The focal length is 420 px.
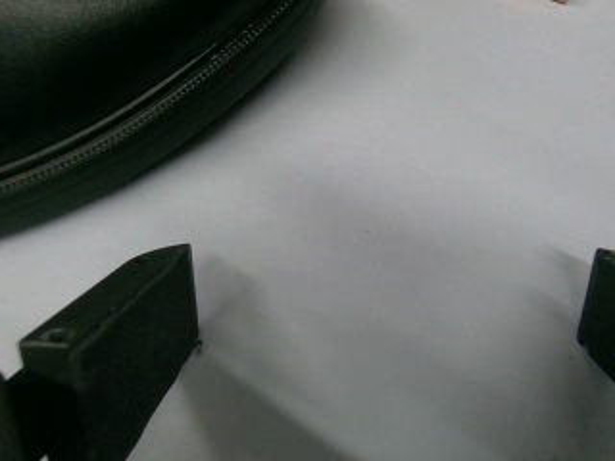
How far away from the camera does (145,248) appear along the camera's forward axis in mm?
100

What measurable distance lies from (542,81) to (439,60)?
3.5 centimetres

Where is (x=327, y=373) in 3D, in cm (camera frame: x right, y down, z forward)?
(0.5, 3.4, 9.8)

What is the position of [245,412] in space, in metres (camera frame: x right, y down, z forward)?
(-0.014, 0.041, 0.097)

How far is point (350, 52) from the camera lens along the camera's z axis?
0.142 metres

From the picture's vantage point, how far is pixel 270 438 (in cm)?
9.4

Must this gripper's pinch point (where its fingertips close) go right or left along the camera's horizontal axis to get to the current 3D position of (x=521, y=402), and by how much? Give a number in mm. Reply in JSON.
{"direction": "right", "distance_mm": 30}

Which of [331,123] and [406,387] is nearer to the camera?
[406,387]

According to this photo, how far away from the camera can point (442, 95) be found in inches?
5.18

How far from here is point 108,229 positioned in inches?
4.07

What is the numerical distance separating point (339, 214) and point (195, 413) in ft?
0.197

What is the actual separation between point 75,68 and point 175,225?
0.140 ft

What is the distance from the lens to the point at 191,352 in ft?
0.283

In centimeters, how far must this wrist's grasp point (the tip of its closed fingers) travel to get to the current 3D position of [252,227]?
3.5

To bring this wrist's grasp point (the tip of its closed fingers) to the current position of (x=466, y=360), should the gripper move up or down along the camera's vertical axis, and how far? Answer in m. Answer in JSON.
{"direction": "down", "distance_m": 0.024}

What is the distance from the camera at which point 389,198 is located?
117 mm

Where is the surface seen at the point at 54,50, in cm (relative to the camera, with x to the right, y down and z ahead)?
(-5.7, -4.1, 9.9)

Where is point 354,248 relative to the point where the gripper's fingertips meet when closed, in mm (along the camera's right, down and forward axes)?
(-6, -2, 0)

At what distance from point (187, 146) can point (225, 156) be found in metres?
0.012

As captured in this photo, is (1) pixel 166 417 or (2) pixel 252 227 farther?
(2) pixel 252 227

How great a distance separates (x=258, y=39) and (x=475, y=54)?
76 millimetres

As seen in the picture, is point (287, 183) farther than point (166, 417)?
Yes

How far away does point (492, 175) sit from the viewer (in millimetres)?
117

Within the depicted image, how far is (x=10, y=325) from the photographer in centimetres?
9.5

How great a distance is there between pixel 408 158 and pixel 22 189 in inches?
3.91
